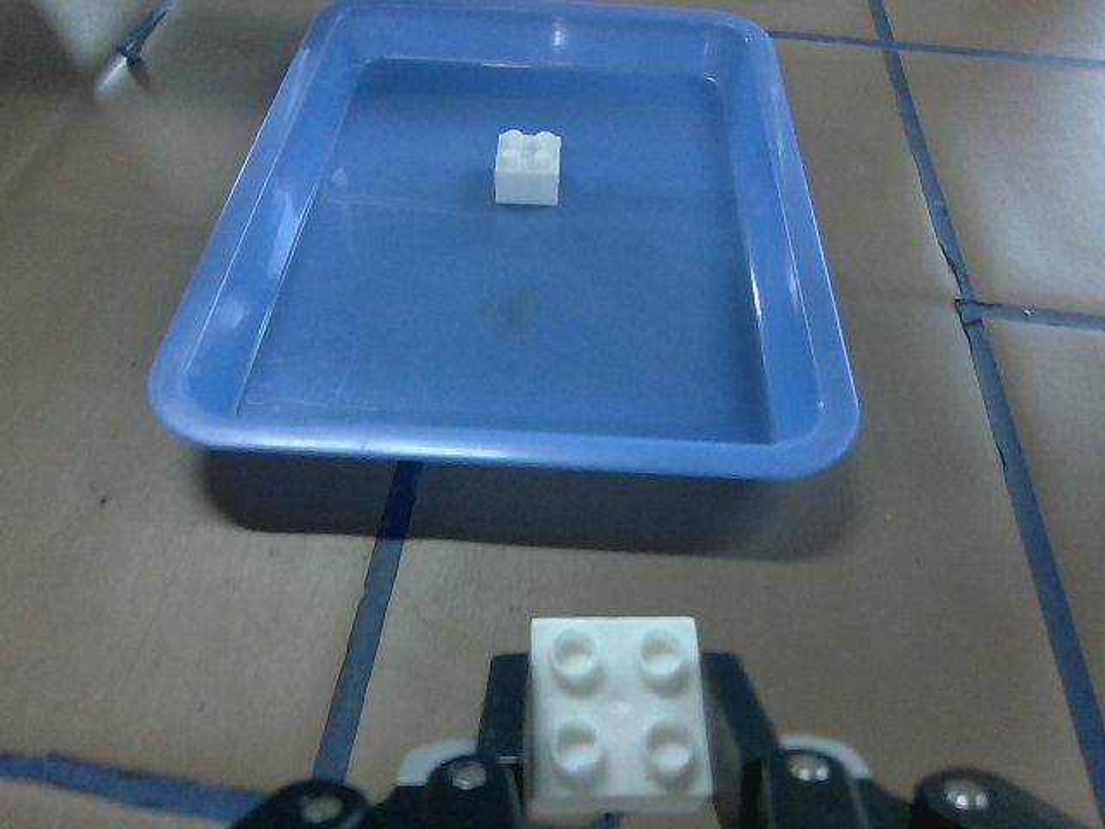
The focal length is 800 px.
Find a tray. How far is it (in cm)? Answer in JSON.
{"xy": [373, 311], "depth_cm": 35.9}
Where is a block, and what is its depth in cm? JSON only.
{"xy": [527, 159], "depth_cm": 39.9}
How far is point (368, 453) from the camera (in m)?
0.275
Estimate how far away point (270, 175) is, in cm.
37.0
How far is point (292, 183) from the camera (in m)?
0.393
